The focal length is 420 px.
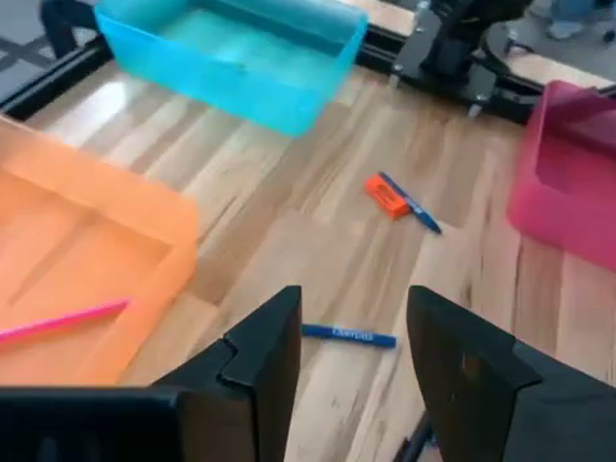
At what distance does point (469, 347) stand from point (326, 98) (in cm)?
43.9

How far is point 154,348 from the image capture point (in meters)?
0.312

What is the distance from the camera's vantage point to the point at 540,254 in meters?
0.398

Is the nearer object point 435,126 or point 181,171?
point 181,171

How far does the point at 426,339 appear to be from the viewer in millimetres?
88

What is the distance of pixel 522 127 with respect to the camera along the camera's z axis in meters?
0.515

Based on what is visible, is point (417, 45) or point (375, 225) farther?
point (417, 45)

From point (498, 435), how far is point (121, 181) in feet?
1.068

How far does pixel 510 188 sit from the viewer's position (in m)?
0.449

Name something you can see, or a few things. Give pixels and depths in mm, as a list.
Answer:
- pink stick (21,333): 306 mm
- blue pen (425,220): 404 mm

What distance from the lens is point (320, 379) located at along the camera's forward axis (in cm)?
31.0

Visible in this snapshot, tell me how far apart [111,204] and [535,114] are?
45.0 centimetres

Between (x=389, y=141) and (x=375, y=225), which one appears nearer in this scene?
(x=375, y=225)

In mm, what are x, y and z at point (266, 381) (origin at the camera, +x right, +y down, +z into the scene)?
(-6, 23, 64)

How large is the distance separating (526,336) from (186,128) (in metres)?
0.390

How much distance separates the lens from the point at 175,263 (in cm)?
31.6

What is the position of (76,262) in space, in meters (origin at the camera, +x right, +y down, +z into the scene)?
(-0.190, 0.026, 0.347)

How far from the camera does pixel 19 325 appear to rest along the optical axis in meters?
0.313
